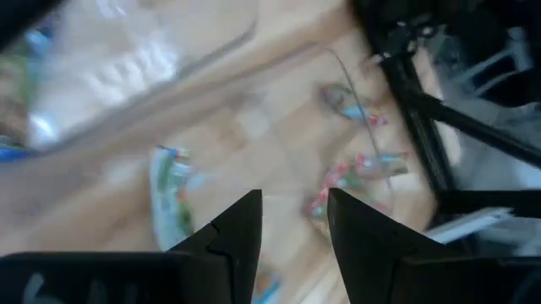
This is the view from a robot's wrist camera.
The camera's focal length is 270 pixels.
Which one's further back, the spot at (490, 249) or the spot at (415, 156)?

The spot at (490, 249).

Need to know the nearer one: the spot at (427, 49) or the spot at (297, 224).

The spot at (297, 224).

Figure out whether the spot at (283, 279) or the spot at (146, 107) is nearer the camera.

The spot at (146, 107).

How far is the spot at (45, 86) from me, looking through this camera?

18.9 cm.

